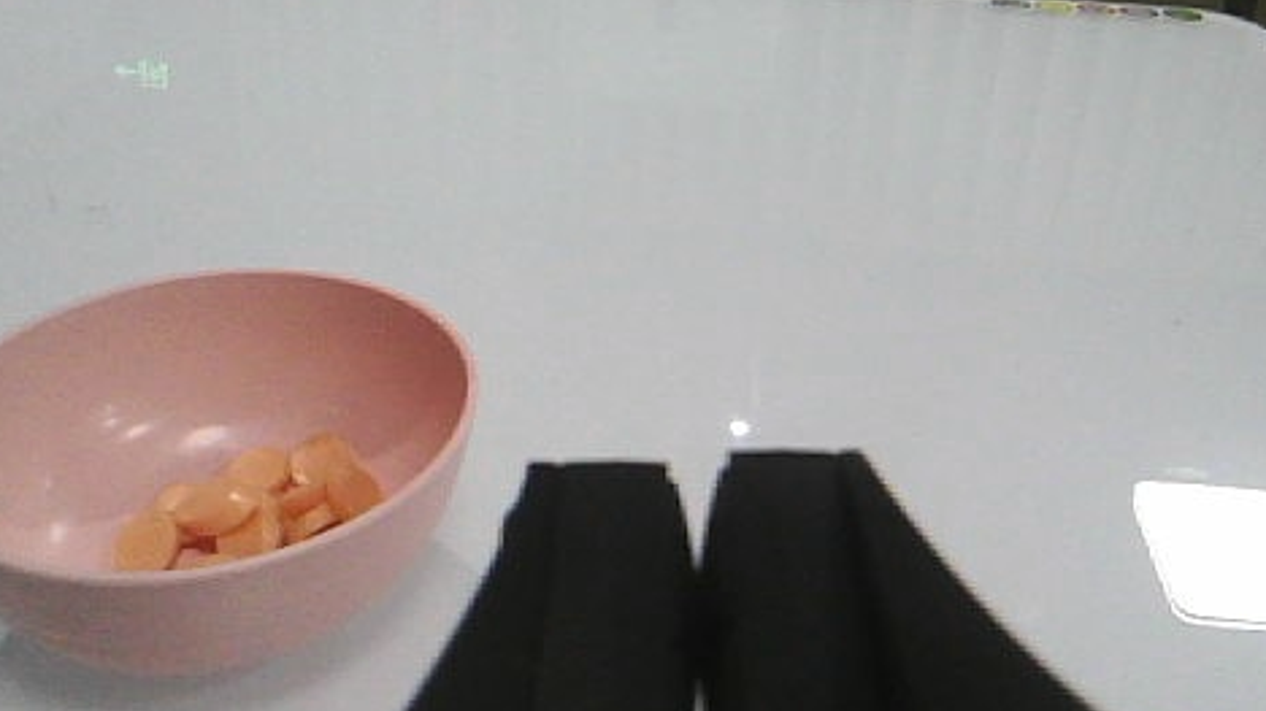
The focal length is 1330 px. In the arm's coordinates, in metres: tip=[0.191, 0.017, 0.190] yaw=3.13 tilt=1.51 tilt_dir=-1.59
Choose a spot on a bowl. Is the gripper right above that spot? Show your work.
Bowl: pixel (128, 393)
Going straight down, the gripper lands at: (699, 558)
Error right in the picture ≈ -0.152 m
Error up in the picture ≈ 0.221 m
Picture right, in the arm's axes = (cos(yaw), sin(yaw)) = (cos(3.13), sin(3.13)) = (-1.000, 0.012)
Picture up, in the arm's axes = (-sin(yaw), cos(yaw)) = (-0.012, -1.000)
Move = error right × picture right + error up × picture up = -0.152 × (-1.000, 0.012) + 0.221 × (-0.012, -1.000) = (0.149, -0.223) m
Target = tip + move = (0.191, 0.017) + (0.149, -0.223) = (0.340, -0.206) m
Distance to move = √(0.149² + (-0.223)²) = 0.268 m
Lined up (within 0.02 m)? 0.268 ≥ 0.02, so no
